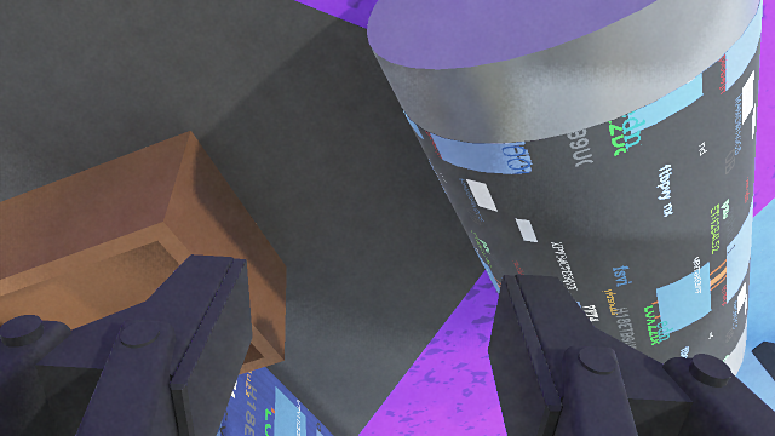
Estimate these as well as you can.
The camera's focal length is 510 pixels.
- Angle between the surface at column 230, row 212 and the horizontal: 90 deg
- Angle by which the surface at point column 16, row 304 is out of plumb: 90 deg
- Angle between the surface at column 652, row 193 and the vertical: 89 deg
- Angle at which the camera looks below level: 49 deg
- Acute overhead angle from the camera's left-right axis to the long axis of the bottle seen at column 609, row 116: 65 deg
